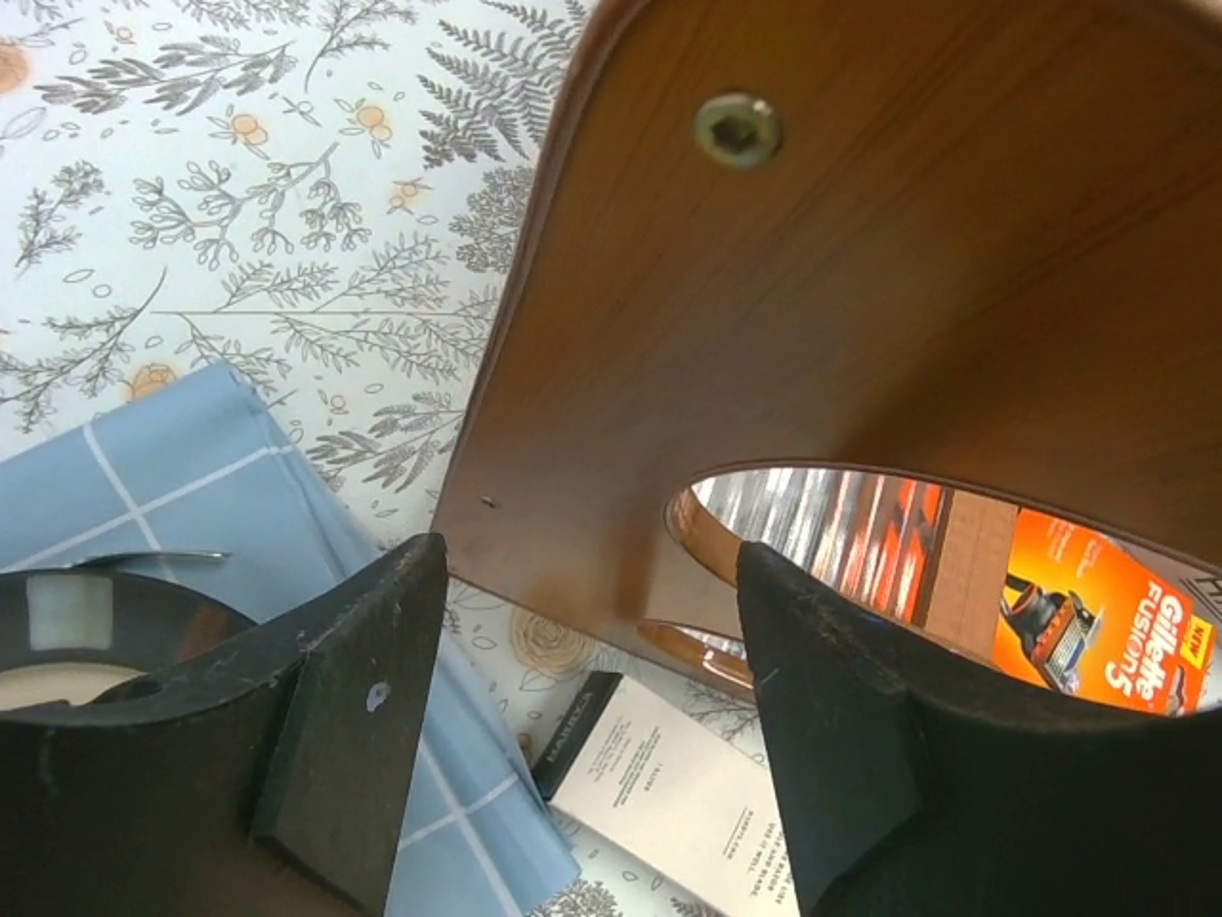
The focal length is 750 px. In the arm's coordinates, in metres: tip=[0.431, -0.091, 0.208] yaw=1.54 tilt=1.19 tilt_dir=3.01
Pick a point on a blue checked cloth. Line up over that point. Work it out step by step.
Blue checked cloth: pixel (188, 469)
Going straight down, the gripper lands at: (482, 630)
Offset right in the picture ≈ -0.121 m
Offset up in the picture ≈ 0.057 m
Picture right, in the arm's axes = (cos(yaw), sin(yaw)) = (cos(1.54), sin(1.54)) = (0.031, 1.000)
Picture up, in the arm's axes = (-sin(yaw), cos(yaw)) = (-1.000, 0.031)
Move = offset right * picture right + offset up * picture up = -0.121 * (0.031, 1.000) + 0.057 * (-1.000, 0.031) = (-0.061, -0.119) m
Target = tip + move = (0.431, -0.091) + (-0.061, -0.119) = (0.370, -0.210) m
Distance to move = sqrt((-0.061)^2 + (-0.119)^2) = 0.134 m
Lined up already (within 0.02 m)? 0.134 >= 0.02, so no
